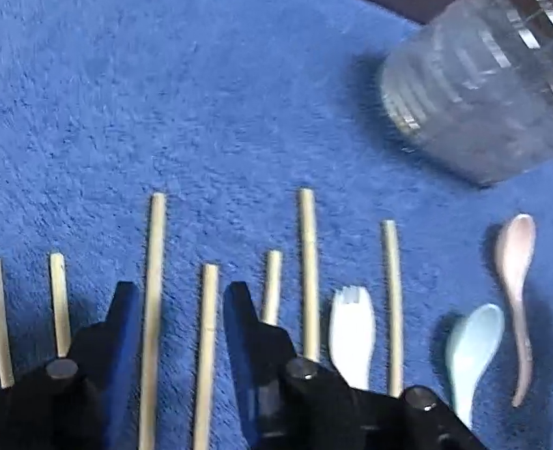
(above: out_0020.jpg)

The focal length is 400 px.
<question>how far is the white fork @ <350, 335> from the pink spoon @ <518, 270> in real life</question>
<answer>Approx. 16.6 centimetres.</answer>
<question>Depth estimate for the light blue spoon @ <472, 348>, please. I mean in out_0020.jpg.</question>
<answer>Approx. 21.7 centimetres.</answer>
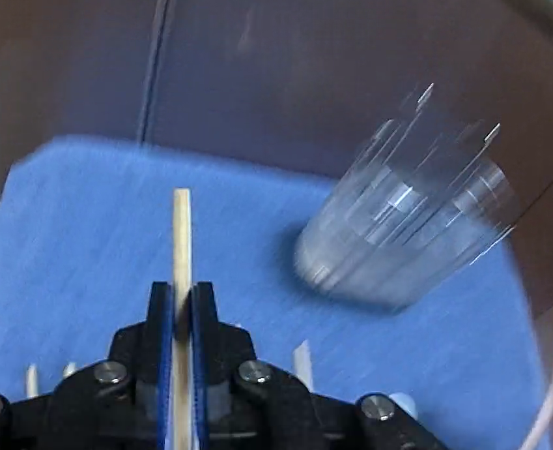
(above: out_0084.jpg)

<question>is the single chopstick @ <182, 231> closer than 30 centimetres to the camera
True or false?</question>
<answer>True.</answer>
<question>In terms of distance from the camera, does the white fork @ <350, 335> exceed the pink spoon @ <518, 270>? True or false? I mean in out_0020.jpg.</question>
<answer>False.</answer>
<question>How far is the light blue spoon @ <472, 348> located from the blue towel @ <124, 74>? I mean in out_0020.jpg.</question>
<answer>Approx. 25.0 centimetres.</answer>
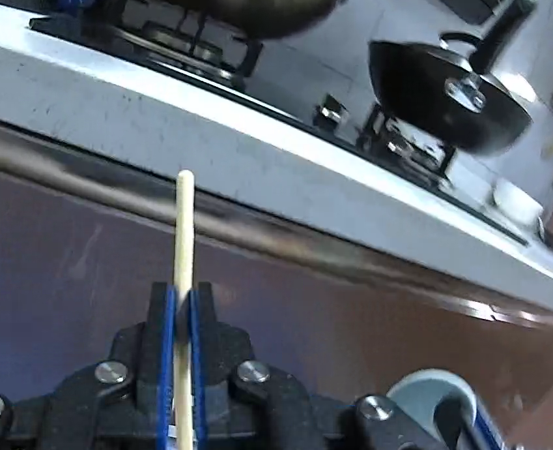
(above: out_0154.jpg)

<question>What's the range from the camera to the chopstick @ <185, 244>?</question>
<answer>Approx. 12.2 centimetres.</answer>
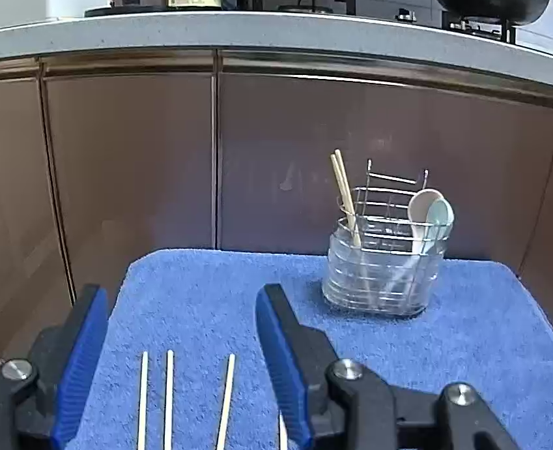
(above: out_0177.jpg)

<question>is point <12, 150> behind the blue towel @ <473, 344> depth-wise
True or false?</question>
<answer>True.</answer>
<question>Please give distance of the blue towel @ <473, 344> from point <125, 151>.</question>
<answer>Approx. 53.1 centimetres.</answer>
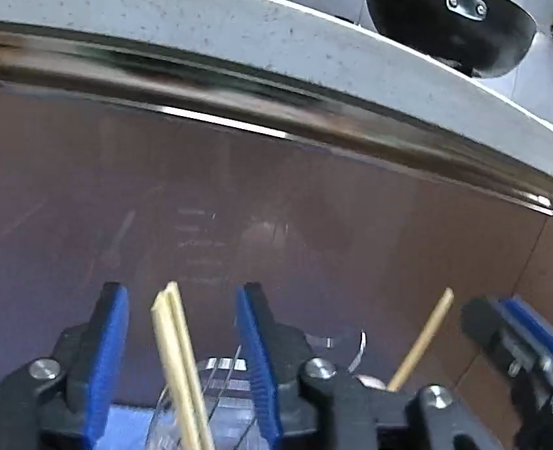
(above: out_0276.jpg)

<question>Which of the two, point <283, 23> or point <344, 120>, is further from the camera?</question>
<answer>Point <344, 120>.</answer>
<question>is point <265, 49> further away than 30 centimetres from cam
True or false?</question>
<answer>False.</answer>
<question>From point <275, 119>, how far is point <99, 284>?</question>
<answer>Approx. 16.4 centimetres.</answer>
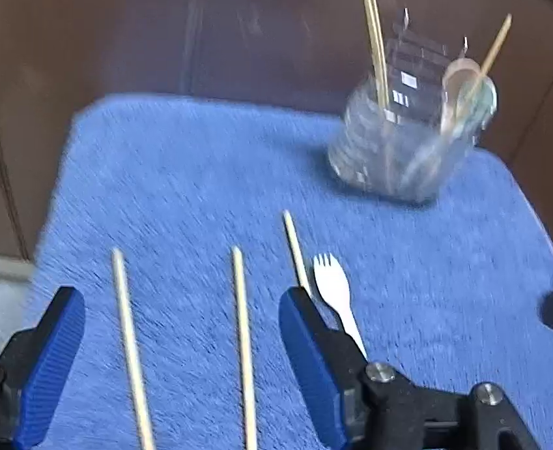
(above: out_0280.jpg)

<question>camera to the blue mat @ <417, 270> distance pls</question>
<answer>Approx. 35.7 centimetres.</answer>
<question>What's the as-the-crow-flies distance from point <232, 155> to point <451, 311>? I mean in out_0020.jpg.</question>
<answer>Approx. 17.1 centimetres.</answer>
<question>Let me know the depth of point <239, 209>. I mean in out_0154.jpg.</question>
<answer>Approx. 25.8 centimetres.</answer>
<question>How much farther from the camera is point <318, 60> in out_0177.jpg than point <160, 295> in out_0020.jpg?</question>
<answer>31.8 centimetres.</answer>
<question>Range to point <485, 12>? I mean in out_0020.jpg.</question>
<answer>Approx. 16.7 centimetres.</answer>
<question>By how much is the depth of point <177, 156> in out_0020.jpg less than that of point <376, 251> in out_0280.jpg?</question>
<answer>17.9 centimetres.</answer>
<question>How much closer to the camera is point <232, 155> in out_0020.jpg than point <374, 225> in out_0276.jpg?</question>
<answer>11.1 centimetres.</answer>
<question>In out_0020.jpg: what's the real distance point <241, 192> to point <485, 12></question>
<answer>Approx. 16.1 centimetres.</answer>
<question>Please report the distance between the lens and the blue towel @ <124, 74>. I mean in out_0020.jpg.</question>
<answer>Approx. 17.6 centimetres.</answer>
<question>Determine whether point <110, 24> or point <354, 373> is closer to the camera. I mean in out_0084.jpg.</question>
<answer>Point <110, 24>.</answer>
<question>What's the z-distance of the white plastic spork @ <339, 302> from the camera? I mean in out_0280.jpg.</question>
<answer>Approx. 30.2 centimetres.</answer>
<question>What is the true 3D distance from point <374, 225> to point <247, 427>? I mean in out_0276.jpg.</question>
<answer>Approx. 17.0 centimetres.</answer>
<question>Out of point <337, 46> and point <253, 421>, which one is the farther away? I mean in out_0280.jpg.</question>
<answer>Point <337, 46>.</answer>
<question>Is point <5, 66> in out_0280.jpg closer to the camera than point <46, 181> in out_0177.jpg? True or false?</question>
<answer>True.</answer>
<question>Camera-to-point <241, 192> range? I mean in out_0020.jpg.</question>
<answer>Approx. 19.0 centimetres.</answer>
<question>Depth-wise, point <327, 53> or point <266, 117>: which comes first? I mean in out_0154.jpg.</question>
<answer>Point <266, 117>.</answer>
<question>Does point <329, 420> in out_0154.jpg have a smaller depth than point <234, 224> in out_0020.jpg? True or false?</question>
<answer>True.</answer>
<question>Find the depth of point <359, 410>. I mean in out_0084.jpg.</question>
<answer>Approx. 7.2 centimetres.</answer>
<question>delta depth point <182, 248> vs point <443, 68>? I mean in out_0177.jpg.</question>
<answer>Approx. 11.4 centimetres.</answer>
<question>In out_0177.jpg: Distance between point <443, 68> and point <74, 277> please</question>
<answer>Approx. 66.9 centimetres.</answer>
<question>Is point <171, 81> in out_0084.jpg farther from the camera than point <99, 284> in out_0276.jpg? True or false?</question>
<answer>True.</answer>
